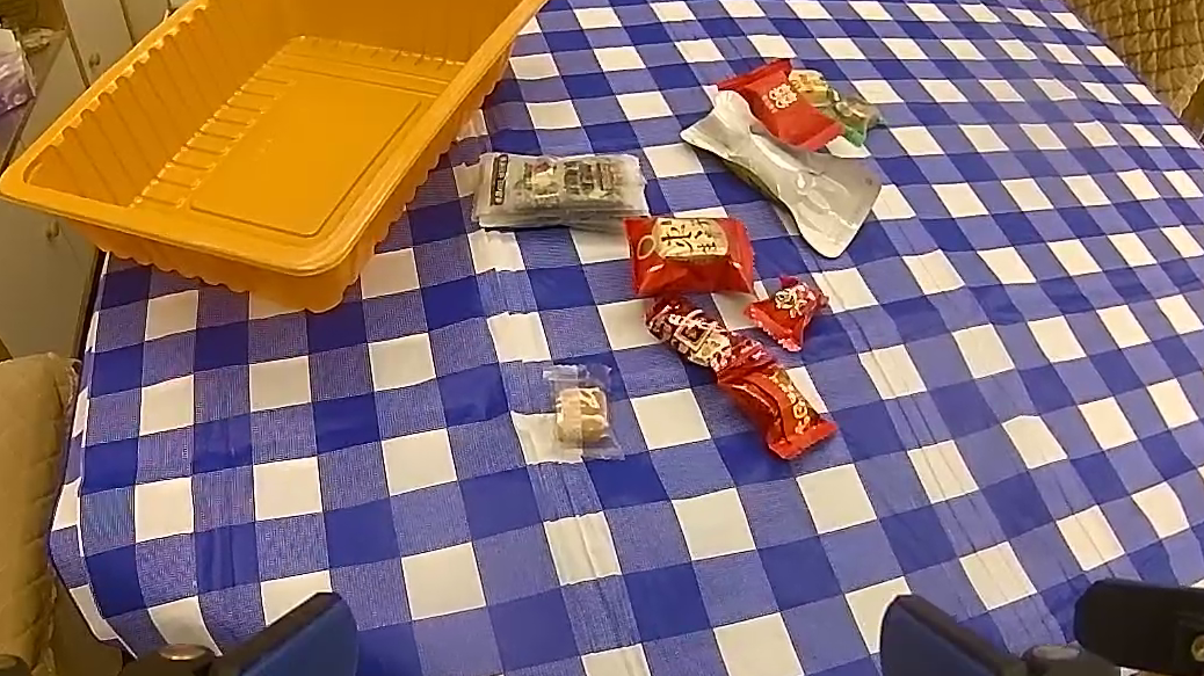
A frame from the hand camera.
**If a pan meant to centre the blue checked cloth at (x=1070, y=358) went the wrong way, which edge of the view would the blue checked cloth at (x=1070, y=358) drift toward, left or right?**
Right.

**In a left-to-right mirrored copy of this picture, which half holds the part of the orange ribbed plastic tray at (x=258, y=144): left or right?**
Right.

